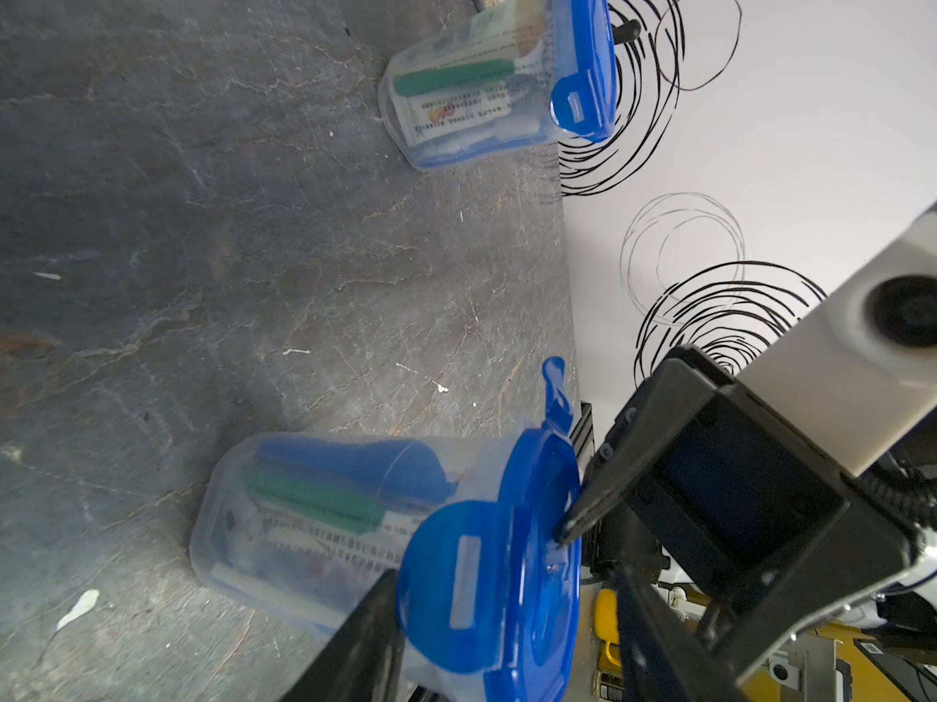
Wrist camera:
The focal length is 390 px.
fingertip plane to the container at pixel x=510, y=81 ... 21.2 centimetres.
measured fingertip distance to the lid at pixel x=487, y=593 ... 1.0 centimetres.
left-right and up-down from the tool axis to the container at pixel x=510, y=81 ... Right 0.1 centimetres; up 11.9 centimetres.
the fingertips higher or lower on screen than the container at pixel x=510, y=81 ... Lower.
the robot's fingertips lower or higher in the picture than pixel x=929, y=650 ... Higher.
